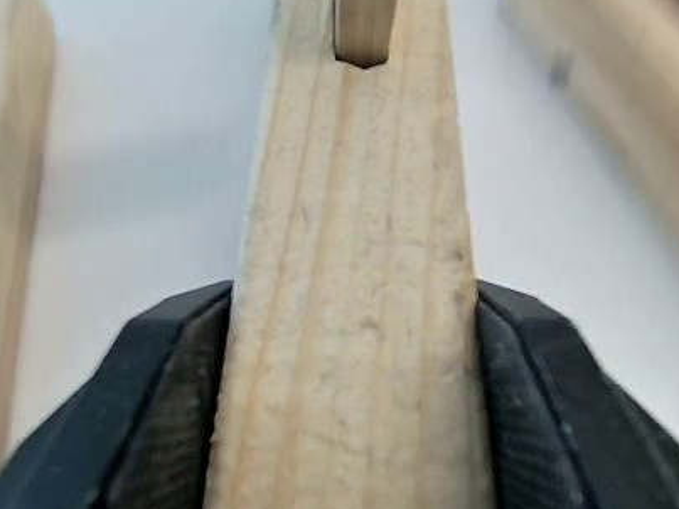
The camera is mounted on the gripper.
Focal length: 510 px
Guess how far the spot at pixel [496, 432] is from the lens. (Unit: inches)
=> 2.9 inches
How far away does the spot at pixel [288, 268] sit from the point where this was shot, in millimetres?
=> 85 millimetres
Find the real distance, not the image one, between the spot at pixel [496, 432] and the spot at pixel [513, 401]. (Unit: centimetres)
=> 0.8 centimetres
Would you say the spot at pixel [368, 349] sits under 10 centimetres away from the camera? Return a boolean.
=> true
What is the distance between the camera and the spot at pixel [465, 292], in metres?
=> 0.083 metres
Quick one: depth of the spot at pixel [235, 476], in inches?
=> 2.8 inches
